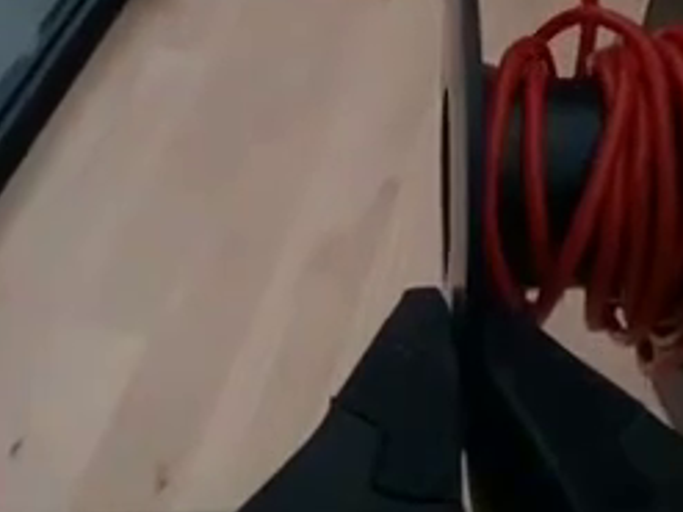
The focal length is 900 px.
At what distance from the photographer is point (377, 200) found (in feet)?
1.317

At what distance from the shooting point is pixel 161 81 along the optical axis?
486 millimetres

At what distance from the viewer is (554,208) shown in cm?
10.9

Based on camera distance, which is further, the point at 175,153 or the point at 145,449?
the point at 175,153

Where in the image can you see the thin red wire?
[629,189]

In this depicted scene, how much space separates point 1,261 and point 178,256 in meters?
0.094

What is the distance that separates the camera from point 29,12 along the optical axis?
196.5 centimetres

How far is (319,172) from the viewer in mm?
419

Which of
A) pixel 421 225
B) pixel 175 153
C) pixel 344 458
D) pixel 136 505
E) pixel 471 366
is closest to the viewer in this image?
pixel 344 458

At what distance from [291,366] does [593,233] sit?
26.8cm

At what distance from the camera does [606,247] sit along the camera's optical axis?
0.355ft

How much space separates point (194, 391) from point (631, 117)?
29.0cm

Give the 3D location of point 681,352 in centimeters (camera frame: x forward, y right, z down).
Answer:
(11.6, 4.4, 1.3)

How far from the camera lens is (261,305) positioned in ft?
1.272

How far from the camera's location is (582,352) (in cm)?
33.3

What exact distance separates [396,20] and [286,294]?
16.8 centimetres

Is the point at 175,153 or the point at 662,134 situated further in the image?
the point at 175,153

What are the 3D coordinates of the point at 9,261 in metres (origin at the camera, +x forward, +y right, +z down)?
(0.442, -0.160, 0.002)
